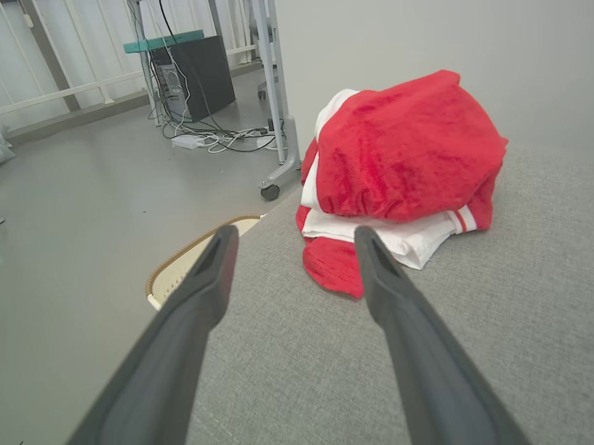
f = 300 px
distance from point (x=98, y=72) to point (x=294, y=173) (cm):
205.0
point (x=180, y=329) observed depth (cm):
6.8
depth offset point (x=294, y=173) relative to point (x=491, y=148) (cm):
97.3
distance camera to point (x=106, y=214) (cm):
114.2
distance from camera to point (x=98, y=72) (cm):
222.8
